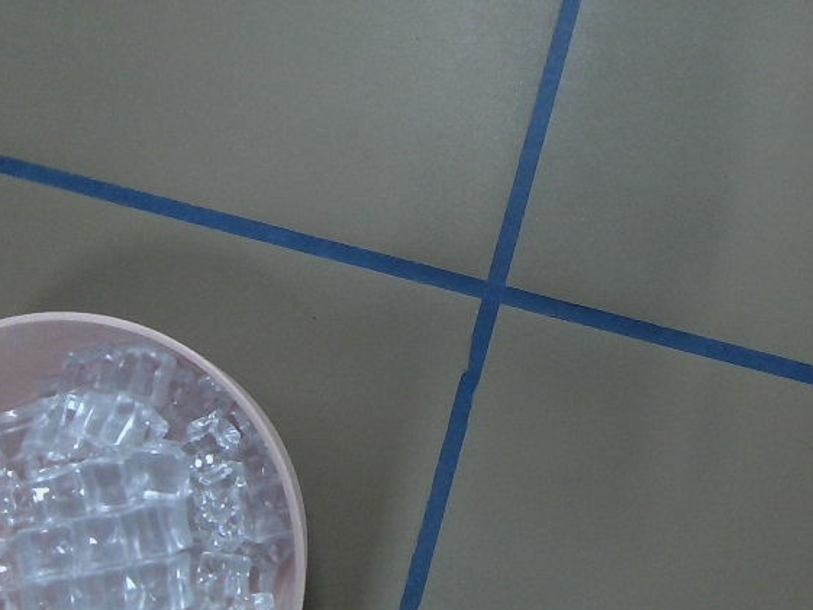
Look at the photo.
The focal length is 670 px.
The ice near x=222, y=574 measures 23mm across.
